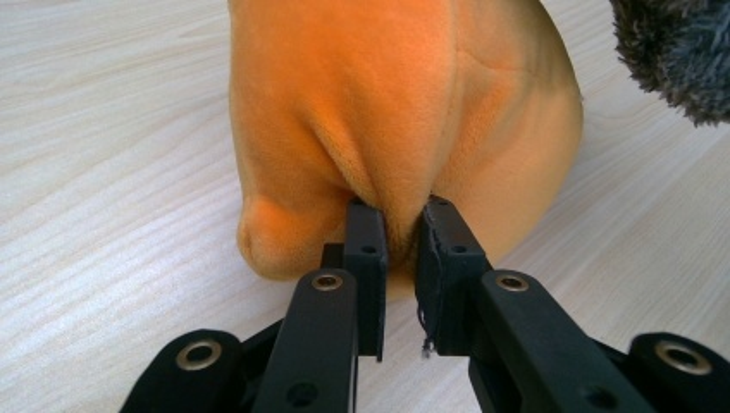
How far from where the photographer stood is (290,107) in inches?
3.60

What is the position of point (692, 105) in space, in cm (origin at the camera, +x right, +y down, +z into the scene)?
(10.6, -3.3, 12.0)

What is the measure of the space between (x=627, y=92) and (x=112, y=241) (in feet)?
1.113

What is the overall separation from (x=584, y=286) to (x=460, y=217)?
131 millimetres

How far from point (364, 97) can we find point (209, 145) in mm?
128

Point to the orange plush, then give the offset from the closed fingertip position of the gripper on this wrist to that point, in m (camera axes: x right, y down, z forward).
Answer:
[388,104], offset (-0.004, -0.031, -0.028)

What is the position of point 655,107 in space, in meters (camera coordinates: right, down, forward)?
(0.213, -0.073, 0.272)

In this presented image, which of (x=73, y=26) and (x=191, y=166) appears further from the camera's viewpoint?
(x=73, y=26)

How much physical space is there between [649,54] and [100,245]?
217 mm

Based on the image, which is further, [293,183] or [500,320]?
[293,183]

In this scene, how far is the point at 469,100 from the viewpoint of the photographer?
0.360 feet

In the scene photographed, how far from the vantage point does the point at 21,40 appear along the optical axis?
0.657ft

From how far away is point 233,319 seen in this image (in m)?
0.148

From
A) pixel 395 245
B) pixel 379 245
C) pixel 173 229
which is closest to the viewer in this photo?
pixel 379 245

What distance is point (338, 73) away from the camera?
86 millimetres

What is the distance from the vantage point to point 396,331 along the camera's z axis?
15.7cm

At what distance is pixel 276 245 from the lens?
0.350 feet

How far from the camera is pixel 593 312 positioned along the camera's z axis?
178 mm
